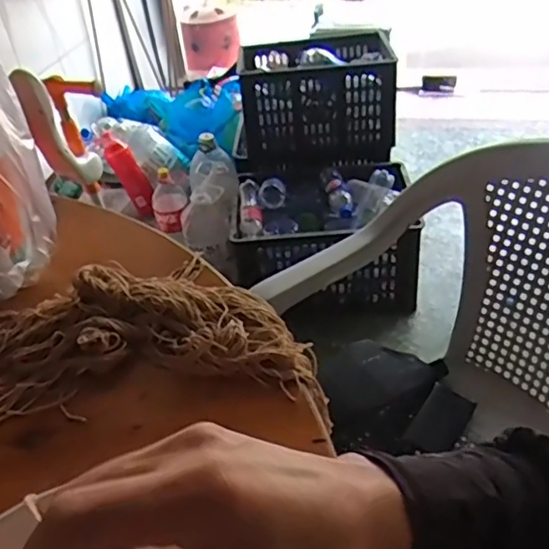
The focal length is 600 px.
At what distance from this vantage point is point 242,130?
1.81 m

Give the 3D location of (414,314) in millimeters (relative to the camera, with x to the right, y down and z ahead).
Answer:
(390, 112, 1671)

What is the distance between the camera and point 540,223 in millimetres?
836

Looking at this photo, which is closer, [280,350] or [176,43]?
[280,350]

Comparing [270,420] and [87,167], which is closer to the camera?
[270,420]

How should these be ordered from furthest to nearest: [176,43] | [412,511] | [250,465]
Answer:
[176,43]
[412,511]
[250,465]

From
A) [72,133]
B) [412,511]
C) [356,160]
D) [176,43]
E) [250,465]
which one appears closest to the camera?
[250,465]

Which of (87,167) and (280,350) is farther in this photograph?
(87,167)

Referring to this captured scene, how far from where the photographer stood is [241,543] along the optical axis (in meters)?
0.18

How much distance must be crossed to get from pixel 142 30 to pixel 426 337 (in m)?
1.84

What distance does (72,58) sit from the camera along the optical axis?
2.38m

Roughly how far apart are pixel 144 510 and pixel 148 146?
2.09 meters

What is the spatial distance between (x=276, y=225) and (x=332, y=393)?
74.5cm

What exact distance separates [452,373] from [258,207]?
81.6 centimetres

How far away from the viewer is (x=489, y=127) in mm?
2495

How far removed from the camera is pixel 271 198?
5.336 feet

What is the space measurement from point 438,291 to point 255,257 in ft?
1.80

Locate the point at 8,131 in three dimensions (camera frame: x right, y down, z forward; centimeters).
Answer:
(-24.4, -13.1, 56.4)

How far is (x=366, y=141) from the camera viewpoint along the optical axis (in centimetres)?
173.8

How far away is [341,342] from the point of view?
1575 mm

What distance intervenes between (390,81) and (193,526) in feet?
5.24

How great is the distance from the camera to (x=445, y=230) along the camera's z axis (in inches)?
76.50

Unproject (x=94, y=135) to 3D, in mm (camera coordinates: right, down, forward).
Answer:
(-604, -464, 2052)
